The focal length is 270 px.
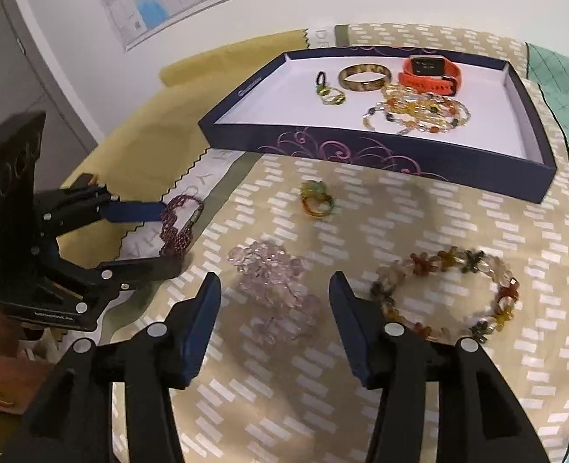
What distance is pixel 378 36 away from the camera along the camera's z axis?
0.28 metres

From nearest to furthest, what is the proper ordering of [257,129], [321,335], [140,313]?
1. [321,335]
2. [140,313]
3. [257,129]

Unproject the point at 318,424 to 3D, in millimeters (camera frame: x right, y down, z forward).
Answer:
(16, 86, 95)

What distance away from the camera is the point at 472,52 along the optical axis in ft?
0.74

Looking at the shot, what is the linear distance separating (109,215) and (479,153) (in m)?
0.26

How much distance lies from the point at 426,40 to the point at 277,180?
0.986 feet

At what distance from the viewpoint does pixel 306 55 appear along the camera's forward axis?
0.30 m

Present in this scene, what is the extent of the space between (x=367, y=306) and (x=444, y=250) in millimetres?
69

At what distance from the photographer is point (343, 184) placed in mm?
176

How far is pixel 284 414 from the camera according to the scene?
0.10m

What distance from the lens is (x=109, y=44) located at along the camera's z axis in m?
0.56

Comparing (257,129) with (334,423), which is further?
(257,129)

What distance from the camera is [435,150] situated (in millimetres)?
136

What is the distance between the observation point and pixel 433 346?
0.232ft

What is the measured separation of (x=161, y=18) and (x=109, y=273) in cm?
62.5

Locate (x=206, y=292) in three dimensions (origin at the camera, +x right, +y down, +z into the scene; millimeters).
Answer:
(-30, 24, 100)

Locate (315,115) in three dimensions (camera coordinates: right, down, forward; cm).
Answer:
(3.1, -11.0, 23.5)

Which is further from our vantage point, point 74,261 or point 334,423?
point 74,261

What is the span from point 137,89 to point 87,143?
28.80 inches

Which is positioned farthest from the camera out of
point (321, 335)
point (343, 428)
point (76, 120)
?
point (76, 120)

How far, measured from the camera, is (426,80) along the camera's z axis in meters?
0.20

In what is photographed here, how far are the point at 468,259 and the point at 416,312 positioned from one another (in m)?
0.04

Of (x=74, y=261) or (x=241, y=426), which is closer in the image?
(x=241, y=426)
